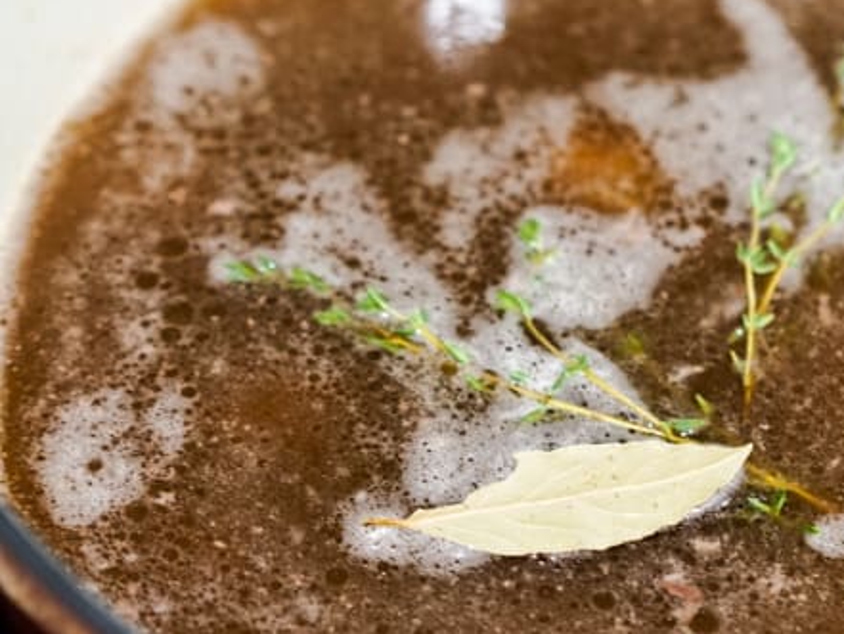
Between the two, the herb floating in broth near [575, 474] and the bay leaf near [582, 498], which is the larger? Reply in plain English.

The herb floating in broth wins.

Do you know how wide the thyme sprig near [477, 376] is? Reply in plain English.

1.9 centimetres or so.

Please estimate the real-world length of the thyme sprig near [477, 376], taking its longest visible dimension. Reply in plain English.

About 11.6 centimetres.

